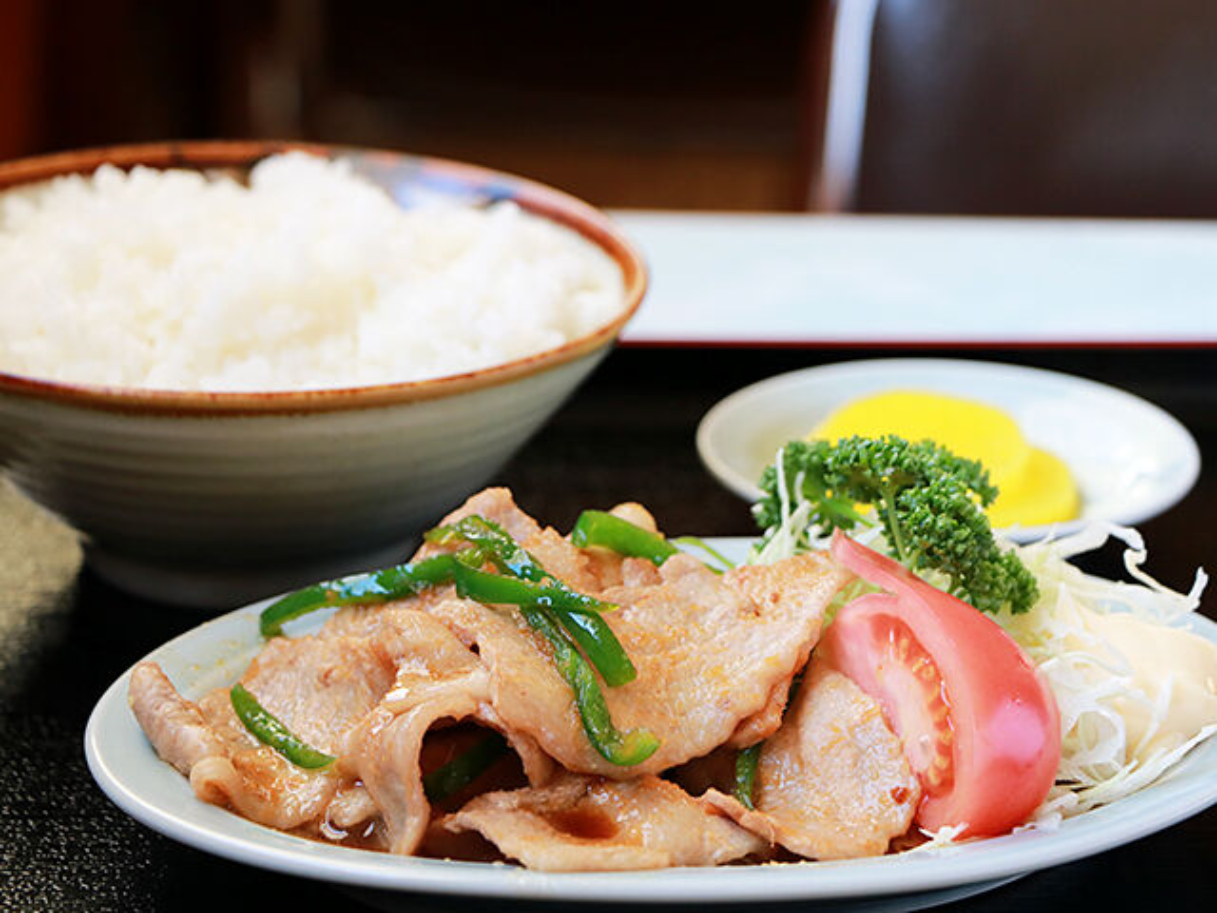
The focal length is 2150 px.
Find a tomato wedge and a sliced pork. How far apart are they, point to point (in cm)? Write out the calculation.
Tomato wedge: at (949, 695), depth ≈ 40.6 cm
Sliced pork: at (674, 659), depth ≈ 41.7 cm
Difference across the image ≈ 5.2 cm
Depth difference = 41.7 - 40.6 = 1.1 cm
Distance = √(difference across the image² + depth difference²) = √(5.2² + 1.1²) = 5.3 cm
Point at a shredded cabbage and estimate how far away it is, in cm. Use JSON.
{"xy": [1063, 657], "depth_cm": 44.4}
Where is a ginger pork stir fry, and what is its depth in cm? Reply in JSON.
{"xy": [548, 706], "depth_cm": 39.4}
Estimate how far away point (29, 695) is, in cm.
48.9
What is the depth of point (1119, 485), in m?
0.603
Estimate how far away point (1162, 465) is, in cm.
59.5
